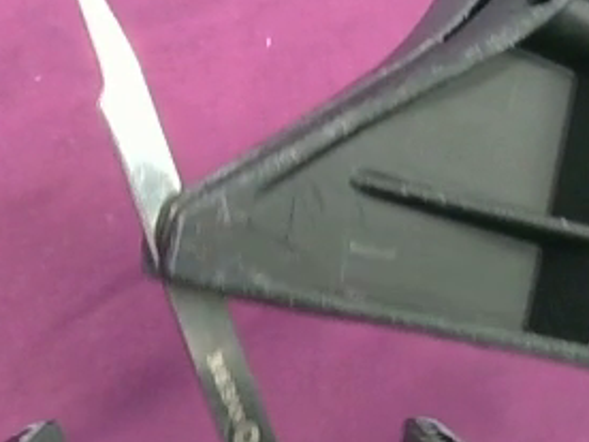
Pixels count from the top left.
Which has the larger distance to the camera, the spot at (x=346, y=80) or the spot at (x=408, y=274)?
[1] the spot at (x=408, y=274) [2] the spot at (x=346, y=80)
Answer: 2
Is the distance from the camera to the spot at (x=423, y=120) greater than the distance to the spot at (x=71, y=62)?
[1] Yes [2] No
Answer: 2
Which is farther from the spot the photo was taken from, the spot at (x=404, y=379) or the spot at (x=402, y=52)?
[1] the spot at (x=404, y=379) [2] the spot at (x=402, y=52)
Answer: 1
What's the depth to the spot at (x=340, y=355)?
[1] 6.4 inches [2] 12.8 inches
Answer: 2
